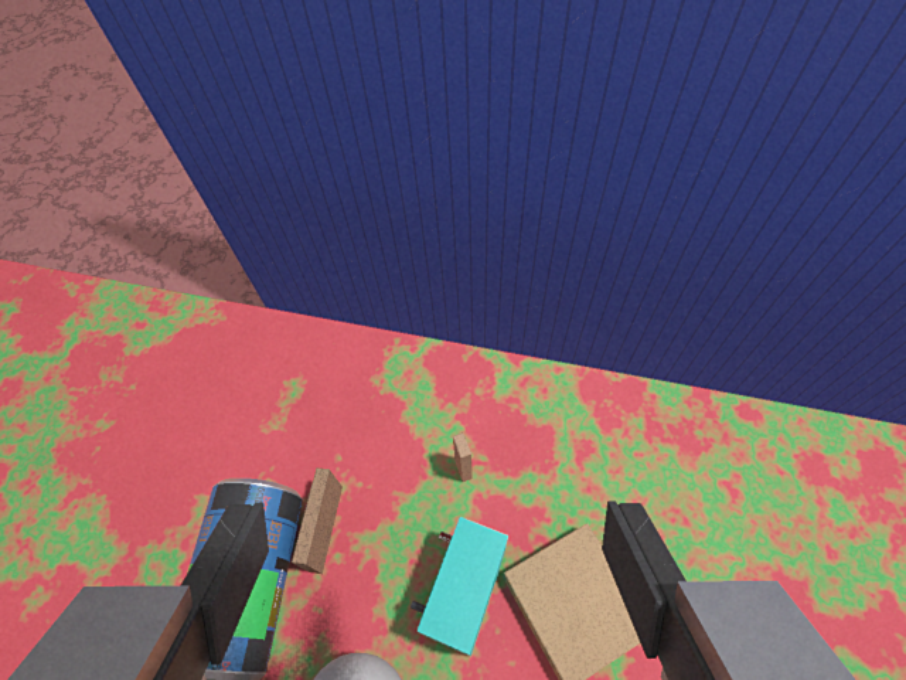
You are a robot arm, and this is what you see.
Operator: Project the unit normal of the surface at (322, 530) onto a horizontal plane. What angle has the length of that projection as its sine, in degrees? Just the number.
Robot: 90
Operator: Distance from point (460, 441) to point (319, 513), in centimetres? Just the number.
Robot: 11.4
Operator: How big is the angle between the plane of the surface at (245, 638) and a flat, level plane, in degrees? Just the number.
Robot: 48
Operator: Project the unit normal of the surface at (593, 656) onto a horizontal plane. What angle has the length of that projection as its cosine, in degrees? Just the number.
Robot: 90
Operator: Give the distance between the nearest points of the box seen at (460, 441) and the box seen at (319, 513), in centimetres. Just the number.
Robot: 9.4
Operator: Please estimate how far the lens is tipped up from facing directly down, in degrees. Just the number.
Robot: 31
